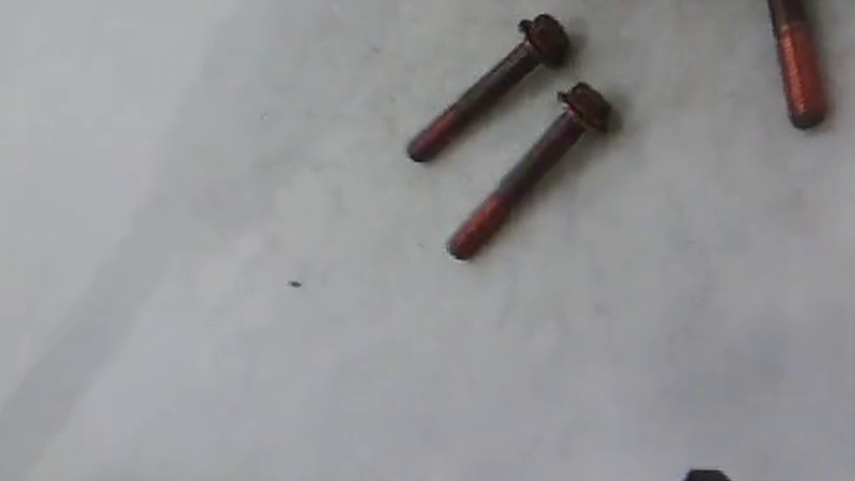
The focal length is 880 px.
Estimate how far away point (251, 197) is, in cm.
39.3
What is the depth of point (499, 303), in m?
0.298
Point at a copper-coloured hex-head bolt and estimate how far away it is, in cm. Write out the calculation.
Pixel: (544, 45)
Opposite edges: (424, 128), (563, 27)
Size in the image = √((563 − 424)² + (128 − 27)²) = 172 px
Real size ≈ 6.3 cm
Distance from the camera = focal length × real size ÷ size in the image = 880 × 6.3 ÷ 172 = 32.2 cm
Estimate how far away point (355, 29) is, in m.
0.382
